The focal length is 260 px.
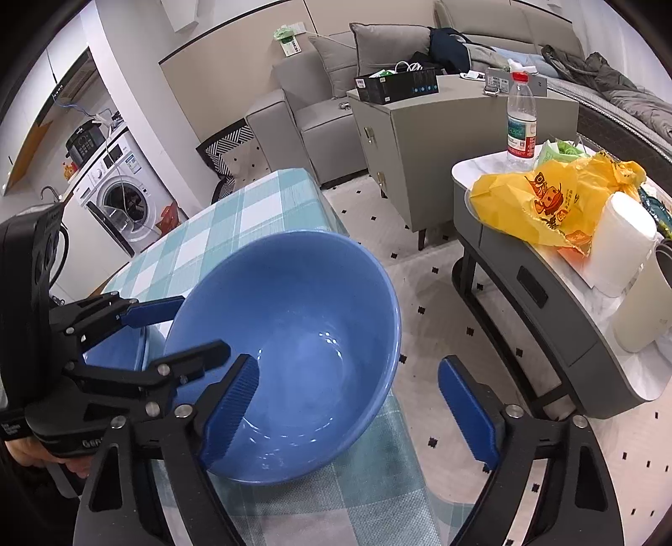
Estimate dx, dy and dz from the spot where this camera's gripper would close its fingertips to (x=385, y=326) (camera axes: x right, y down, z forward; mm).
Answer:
(18, -18, 5)

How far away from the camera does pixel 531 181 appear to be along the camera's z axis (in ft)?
1.21

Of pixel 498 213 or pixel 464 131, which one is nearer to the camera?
pixel 498 213

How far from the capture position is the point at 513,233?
32.2 centimetres

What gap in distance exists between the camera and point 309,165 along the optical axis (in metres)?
1.10

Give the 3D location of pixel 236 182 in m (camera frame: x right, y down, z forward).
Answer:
(-0.849, -0.821, 1.701)

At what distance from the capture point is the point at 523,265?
36.2cm

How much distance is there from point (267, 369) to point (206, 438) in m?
0.14

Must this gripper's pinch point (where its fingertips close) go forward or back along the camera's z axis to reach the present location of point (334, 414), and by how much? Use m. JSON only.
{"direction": "forward", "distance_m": 0.029}

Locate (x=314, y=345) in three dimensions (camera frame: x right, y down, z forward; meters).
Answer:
(-0.026, 0.042, 0.196)

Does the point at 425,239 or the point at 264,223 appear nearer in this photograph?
the point at 264,223

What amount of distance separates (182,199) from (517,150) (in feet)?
5.28

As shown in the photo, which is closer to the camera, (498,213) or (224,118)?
(498,213)

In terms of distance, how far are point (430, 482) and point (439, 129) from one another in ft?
2.71

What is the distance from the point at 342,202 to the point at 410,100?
68.0 cm

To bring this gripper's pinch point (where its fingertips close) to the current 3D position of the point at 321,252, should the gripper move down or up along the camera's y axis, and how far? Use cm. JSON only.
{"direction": "up", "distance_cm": 6.4}

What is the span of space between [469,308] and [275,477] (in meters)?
0.69

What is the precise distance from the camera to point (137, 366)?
14.1 cm

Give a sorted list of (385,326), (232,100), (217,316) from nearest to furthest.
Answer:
(385,326)
(217,316)
(232,100)

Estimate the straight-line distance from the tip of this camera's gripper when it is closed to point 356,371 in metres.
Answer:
0.04

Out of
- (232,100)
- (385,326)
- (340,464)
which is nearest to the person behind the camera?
(385,326)

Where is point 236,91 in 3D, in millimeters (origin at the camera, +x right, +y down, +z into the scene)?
(-756, -1345, 1219)

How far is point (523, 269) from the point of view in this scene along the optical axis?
0.36m

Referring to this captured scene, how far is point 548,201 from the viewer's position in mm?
331

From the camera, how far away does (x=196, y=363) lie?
12.5 centimetres

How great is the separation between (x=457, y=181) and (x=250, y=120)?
0.88m

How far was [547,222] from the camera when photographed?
0.33 metres
